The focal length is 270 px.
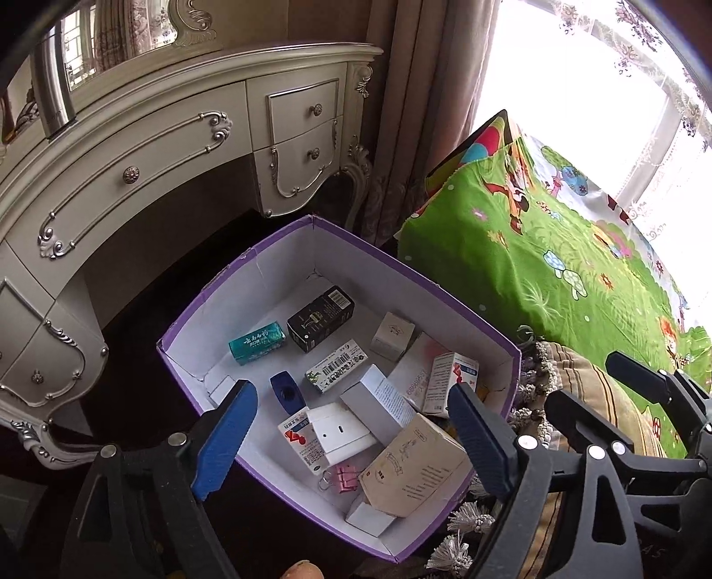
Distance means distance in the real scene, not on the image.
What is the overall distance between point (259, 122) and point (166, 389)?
0.848 metres

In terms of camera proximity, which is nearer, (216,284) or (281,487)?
(281,487)

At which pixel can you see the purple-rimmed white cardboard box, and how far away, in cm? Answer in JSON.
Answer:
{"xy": [468, 315], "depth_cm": 27.1}

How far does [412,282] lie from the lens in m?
0.296

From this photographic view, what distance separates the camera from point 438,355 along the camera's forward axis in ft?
1.067

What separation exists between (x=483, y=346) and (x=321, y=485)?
0.240 meters

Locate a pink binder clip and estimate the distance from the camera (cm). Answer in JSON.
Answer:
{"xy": [340, 477], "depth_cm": 26.0}

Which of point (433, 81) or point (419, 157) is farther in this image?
point (419, 157)

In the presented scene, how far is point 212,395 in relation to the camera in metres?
0.302

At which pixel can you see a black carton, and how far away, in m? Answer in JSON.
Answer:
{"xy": [320, 319], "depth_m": 0.332}

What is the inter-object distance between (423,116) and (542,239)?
17.99 inches

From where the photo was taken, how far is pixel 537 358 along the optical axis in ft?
0.858

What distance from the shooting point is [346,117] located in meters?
0.566

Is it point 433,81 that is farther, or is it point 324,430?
point 433,81

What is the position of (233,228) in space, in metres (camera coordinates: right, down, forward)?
(-0.507, -0.344, 1.072)

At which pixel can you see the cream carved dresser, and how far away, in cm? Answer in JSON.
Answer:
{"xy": [178, 147], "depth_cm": 31.1}

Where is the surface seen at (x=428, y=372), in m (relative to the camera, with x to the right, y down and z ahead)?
(0.092, 0.077, 0.313)

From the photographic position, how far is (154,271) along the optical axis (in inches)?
33.62

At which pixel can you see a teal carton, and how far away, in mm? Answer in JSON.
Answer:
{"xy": [257, 342], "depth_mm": 316}

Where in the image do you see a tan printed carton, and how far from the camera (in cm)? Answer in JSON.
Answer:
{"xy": [416, 468], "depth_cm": 21.0}

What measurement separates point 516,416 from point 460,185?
0.296 m

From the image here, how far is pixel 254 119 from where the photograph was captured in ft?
1.232

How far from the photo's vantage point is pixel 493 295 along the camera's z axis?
1.000ft
